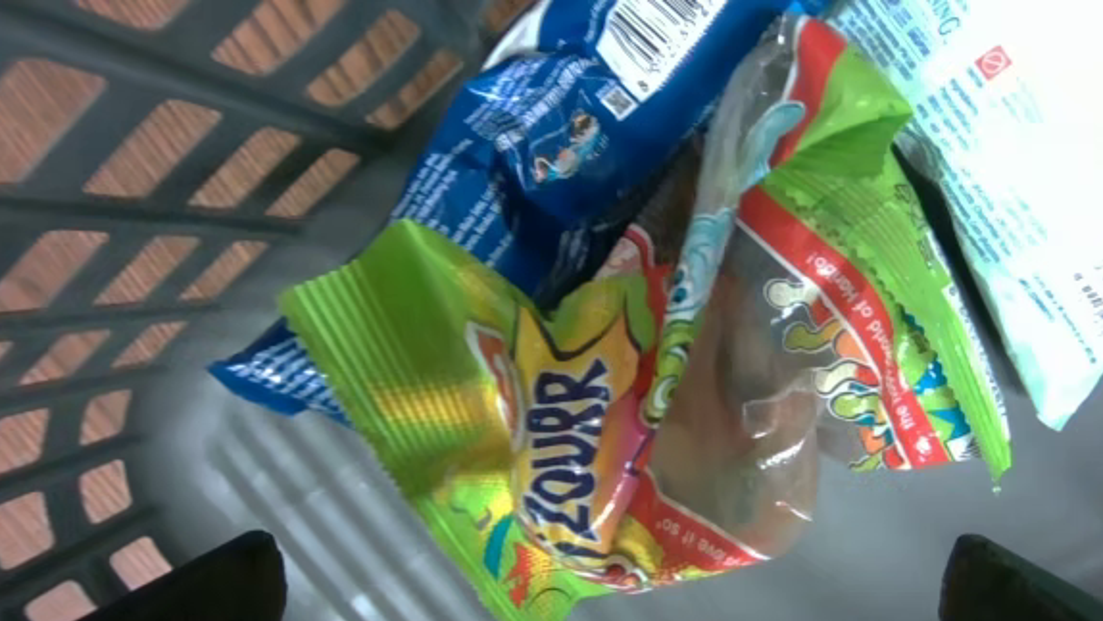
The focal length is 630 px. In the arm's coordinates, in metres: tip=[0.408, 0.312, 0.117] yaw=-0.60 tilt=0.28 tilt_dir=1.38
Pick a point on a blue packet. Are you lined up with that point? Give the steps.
Blue packet: at (583, 106)
Where the gripper would land: (611, 511)
Error right in the image: about -0.011 m
Error up in the image: about 0.076 m
Image right, in the arm's axes = (cos(yaw), sin(yaw)) = (cos(-0.60), sin(-0.60)) = (0.825, -0.565)
Image up, in the arm's axes = (-sin(yaw), cos(yaw)) = (0.565, 0.825)
Move = error right * image right + error up * image up = -0.011 * (0.825, -0.565) + 0.076 * (0.565, 0.825) = (0.034, 0.069) m
New position = tip + move = (0.408, 0.312) + (0.034, 0.069) = (0.442, 0.381) m
Distance to move = sqrt(0.034^2 + 0.069^2) = 0.077 m
Lined up (within 0.02 m)? 0.077 >= 0.02, so no
